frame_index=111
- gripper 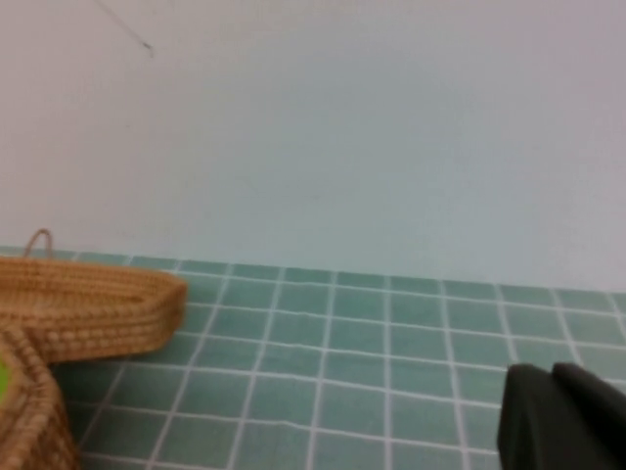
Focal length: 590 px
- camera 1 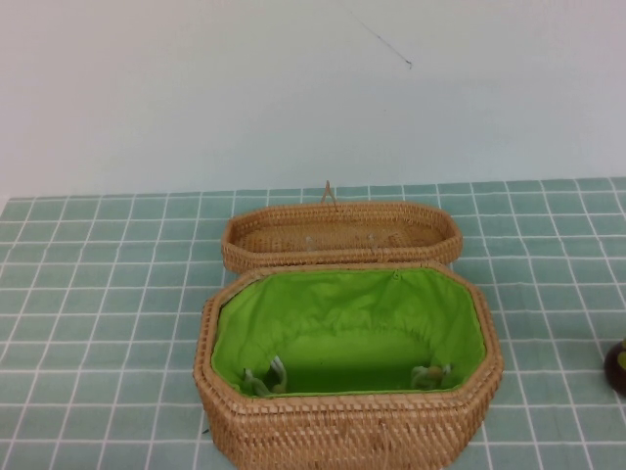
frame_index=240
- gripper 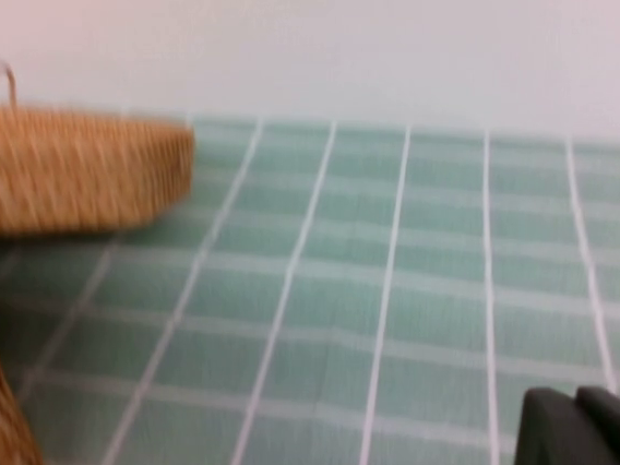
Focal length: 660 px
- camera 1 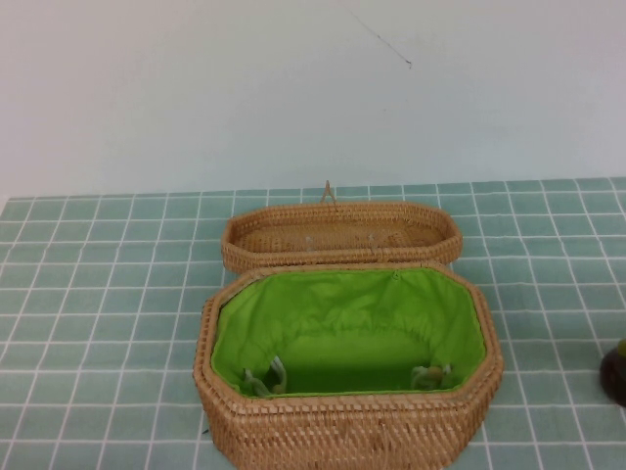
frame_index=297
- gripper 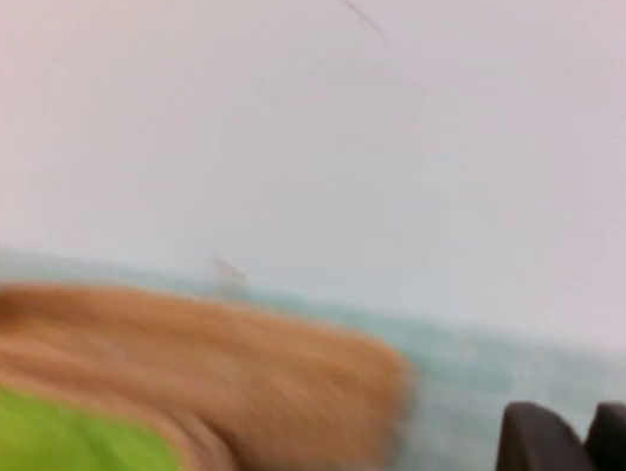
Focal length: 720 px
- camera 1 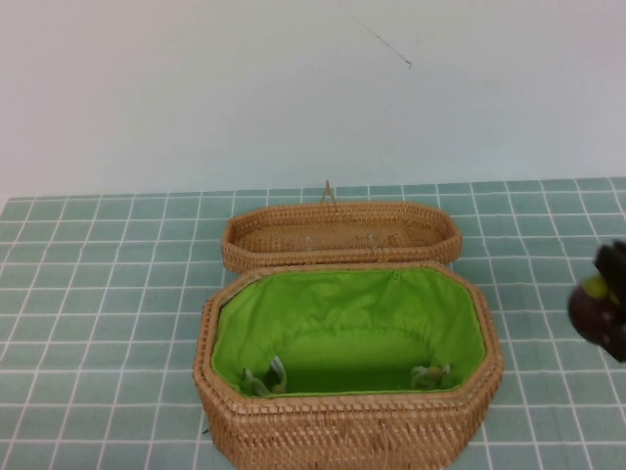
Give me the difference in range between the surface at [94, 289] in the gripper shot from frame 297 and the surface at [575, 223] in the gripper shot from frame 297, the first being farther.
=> Depth difference is 0.064 m.
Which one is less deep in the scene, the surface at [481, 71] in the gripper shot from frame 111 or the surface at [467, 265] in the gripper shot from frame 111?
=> That would be the surface at [481, 71] in the gripper shot from frame 111.
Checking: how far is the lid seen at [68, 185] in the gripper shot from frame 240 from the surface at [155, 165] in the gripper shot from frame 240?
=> 0.040 m or so.
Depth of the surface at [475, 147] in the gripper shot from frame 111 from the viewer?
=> The camera is 0.465 m from the surface at [475, 147] in the gripper shot from frame 111.
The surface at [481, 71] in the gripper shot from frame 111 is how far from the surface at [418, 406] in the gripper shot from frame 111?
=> Roughly 0.243 m.
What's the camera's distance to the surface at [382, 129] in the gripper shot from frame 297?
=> Around 0.428 m.
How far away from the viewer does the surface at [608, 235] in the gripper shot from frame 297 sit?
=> 0.417 m, roughly.
